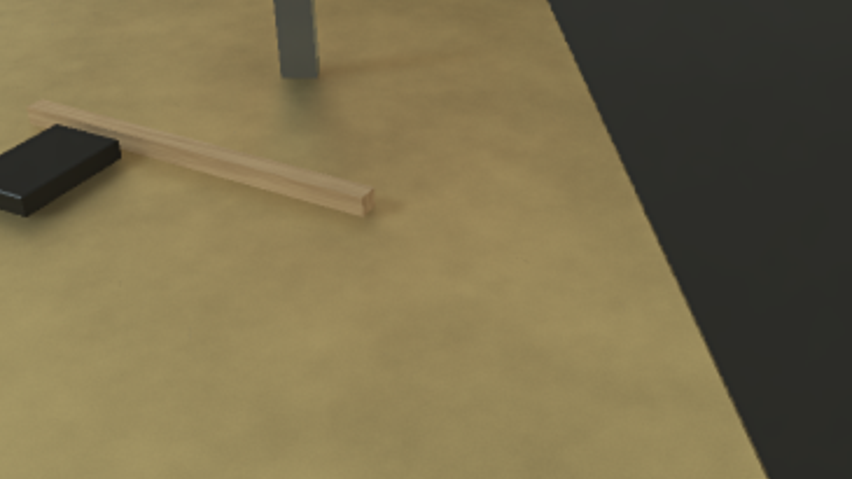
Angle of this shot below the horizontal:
33 degrees
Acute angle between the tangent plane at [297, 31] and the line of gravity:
0 degrees
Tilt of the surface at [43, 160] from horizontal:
0 degrees
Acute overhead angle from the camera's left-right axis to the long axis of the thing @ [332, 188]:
29 degrees
